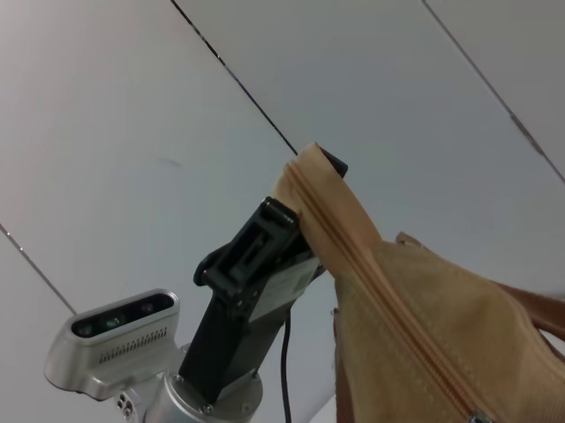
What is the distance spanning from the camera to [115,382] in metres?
0.324

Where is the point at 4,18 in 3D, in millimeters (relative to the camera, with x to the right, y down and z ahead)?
(-361, -249, 686)

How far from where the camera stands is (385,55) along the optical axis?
0.602 m

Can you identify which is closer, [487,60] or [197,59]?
[487,60]

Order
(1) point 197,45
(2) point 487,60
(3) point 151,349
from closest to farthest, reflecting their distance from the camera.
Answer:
(3) point 151,349
(2) point 487,60
(1) point 197,45

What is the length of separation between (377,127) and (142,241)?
0.354m

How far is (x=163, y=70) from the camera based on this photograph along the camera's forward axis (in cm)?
73.1

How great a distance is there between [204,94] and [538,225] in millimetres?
459

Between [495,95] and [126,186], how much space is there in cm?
48.1

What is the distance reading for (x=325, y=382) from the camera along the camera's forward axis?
2.592 ft

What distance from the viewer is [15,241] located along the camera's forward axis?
70.8 centimetres

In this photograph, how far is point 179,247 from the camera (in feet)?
2.473

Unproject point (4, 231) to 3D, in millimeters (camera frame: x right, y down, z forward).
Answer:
(-370, 24, 705)

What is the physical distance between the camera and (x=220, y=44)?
28.11 inches

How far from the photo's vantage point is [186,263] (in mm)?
755

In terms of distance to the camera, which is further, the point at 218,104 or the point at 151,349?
the point at 218,104

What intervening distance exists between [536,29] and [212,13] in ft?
1.268

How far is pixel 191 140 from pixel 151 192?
92 mm

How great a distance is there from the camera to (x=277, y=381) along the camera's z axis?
0.775 metres

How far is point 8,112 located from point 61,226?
0.162m

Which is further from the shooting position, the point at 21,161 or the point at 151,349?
the point at 21,161

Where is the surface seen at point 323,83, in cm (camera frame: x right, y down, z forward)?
(4.4, -16.1, 66.5)

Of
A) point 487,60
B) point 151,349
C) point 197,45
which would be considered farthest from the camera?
point 197,45
